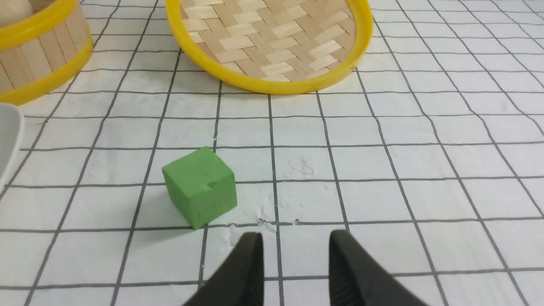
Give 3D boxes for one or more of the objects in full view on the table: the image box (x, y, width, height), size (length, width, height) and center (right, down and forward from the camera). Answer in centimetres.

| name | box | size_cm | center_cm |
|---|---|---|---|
| green cube | [162, 148, 75, 81] | [3.5, 3.4, 3.5] | [-4.8, 2.6, 25.7] |

